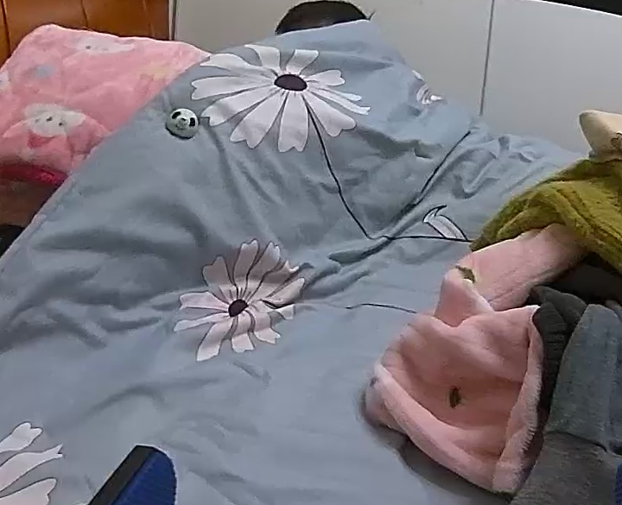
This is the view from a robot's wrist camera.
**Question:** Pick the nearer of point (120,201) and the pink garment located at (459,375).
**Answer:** the pink garment located at (459,375)

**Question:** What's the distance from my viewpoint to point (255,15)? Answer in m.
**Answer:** about 1.664 m

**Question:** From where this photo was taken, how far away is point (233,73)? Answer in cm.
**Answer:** about 56.4 cm

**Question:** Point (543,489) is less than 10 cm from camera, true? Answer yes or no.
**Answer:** no

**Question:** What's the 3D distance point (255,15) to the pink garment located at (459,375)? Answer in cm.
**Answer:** about 161.1 cm

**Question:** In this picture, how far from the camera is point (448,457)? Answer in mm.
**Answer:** about 325 mm

